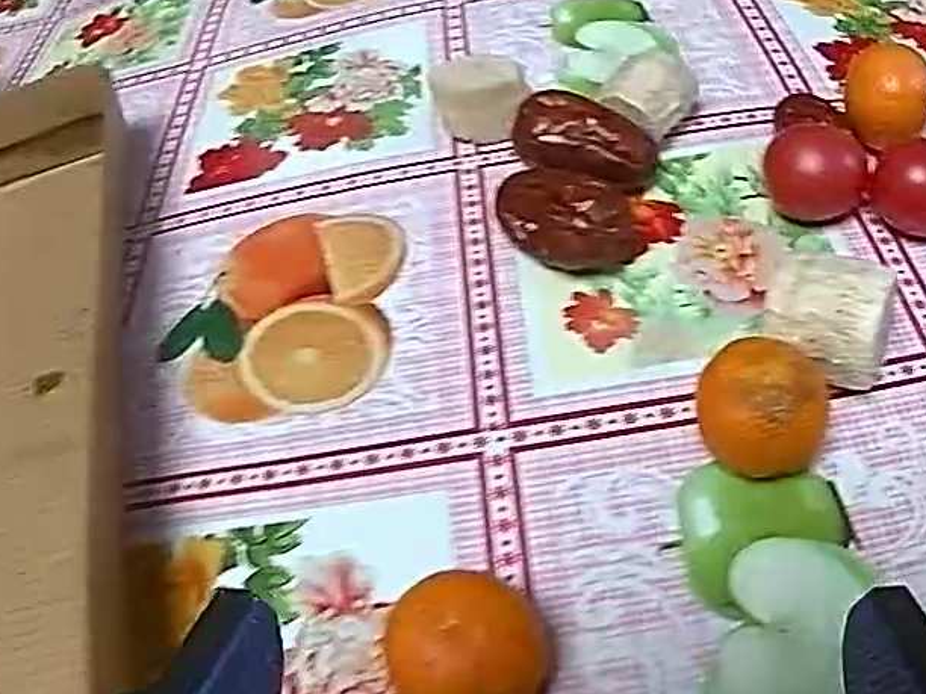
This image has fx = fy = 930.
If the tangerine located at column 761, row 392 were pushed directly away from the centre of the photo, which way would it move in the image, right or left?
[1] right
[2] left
1
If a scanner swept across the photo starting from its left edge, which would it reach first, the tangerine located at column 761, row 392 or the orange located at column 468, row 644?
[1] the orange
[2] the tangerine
1
